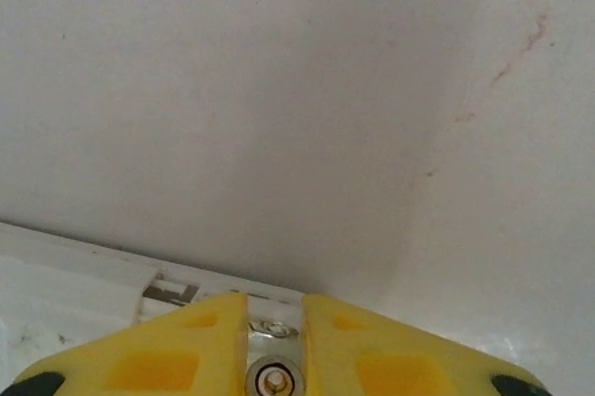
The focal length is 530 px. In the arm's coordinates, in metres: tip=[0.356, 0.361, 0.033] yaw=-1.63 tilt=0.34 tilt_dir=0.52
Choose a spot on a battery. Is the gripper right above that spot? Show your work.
Battery: pixel (274, 386)
Spot straight below the gripper: (283, 296)
Offset right in the picture ≈ 0.001 m
Offset up in the picture ≈ -0.009 m
Picture right, in the arm's axes = (cos(yaw), sin(yaw)) = (cos(-1.63), sin(-1.63)) = (-0.059, -0.998)
Picture up, in the arm's axes = (-sin(yaw), cos(yaw)) = (0.998, -0.059)
Move = offset right · picture right + offset up · picture up = 0.001 · (-0.059, -0.998) + (-0.009) · (0.998, -0.059) = (-0.009, 0.000) m
Target = tip + move = (0.356, 0.361) + (-0.009, 0.000) = (0.347, 0.361) m
Length of the move = √((-0.009)² + 0.000²) = 0.009 m
Lined up (within 0.02 m)? 0.009 < 0.02, so yes
